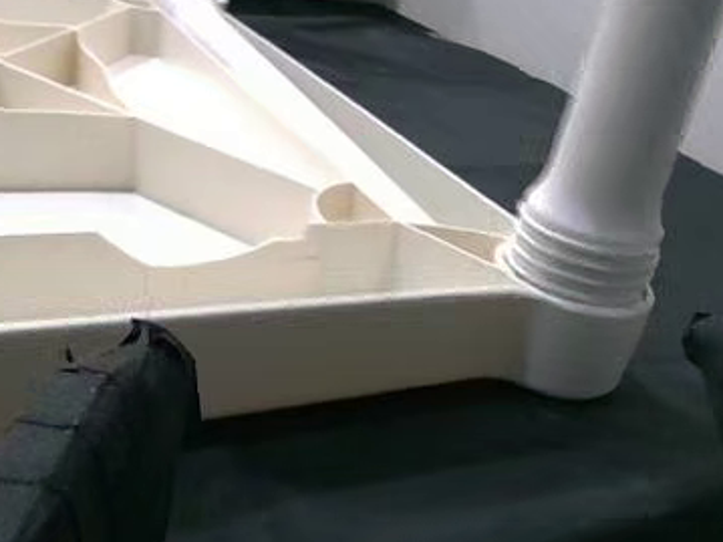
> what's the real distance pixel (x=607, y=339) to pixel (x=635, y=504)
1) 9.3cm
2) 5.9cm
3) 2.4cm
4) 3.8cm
2) 5.9cm
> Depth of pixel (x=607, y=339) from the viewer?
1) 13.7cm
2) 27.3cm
2) 27.3cm
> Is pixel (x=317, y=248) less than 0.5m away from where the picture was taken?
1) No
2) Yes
2) Yes
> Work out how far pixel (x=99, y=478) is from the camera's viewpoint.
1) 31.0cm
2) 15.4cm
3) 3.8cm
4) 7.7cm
4) 7.7cm
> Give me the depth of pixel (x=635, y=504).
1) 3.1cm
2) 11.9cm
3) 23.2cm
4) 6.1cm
3) 23.2cm
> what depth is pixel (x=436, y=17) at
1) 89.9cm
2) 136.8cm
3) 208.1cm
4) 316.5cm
1) 89.9cm
